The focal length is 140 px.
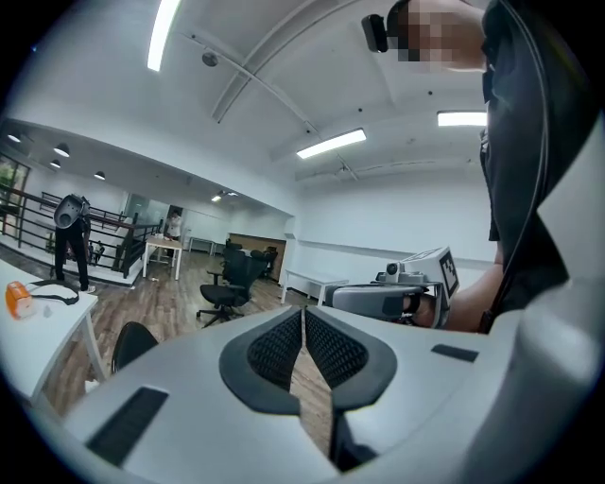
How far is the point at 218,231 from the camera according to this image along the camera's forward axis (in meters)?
5.776

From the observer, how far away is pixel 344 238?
3.237 metres

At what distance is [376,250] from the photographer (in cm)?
278.5

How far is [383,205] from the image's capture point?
9.096ft

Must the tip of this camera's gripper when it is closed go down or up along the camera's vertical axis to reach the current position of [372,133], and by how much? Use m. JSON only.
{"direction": "up", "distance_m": 1.904}

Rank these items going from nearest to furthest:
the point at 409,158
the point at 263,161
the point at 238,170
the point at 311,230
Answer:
the point at 409,158 → the point at 238,170 → the point at 263,161 → the point at 311,230

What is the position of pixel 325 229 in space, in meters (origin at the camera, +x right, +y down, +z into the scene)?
(0.559, -0.289, 3.587)

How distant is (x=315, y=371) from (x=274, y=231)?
163.39 inches

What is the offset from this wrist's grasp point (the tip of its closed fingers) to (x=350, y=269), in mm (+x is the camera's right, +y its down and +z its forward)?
(1032, 605, 2951)

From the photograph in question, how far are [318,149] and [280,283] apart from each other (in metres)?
3.634

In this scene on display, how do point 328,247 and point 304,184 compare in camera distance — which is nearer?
point 328,247

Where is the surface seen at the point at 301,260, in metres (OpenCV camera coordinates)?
(-0.075, 0.563, 3.983)

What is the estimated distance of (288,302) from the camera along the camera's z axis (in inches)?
118.60

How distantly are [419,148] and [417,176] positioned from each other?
2.043 ft

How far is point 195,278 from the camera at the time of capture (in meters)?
2.873

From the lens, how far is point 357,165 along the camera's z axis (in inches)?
110.43

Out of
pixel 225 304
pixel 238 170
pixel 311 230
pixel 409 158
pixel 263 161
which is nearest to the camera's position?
pixel 225 304

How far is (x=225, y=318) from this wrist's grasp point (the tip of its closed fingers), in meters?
2.032

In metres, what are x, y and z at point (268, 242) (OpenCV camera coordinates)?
(-1.222, 0.068, 4.909)

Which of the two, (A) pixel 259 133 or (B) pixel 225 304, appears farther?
(A) pixel 259 133

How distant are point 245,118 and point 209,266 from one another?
4458mm

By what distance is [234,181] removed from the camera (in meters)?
2.662

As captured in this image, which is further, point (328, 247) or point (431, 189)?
point (328, 247)

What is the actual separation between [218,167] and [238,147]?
0.655m

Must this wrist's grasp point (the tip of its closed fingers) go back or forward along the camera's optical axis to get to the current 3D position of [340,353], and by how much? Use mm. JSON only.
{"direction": "back", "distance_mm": 38}

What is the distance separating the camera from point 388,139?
197.6 cm

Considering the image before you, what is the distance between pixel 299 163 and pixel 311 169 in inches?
15.68
